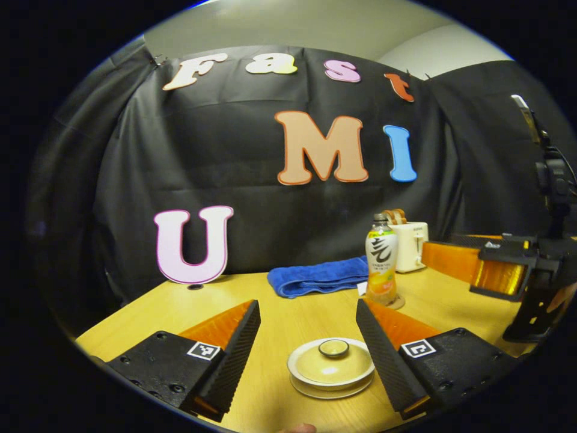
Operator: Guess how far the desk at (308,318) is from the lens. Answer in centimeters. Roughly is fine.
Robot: 31 cm
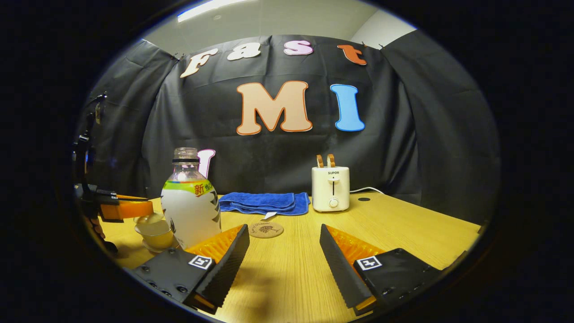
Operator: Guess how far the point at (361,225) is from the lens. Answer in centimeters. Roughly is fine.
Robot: 32 cm
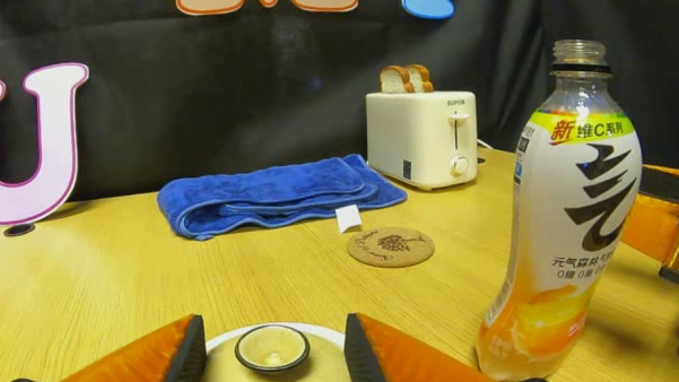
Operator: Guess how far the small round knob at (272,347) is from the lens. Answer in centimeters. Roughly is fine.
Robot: 13 cm
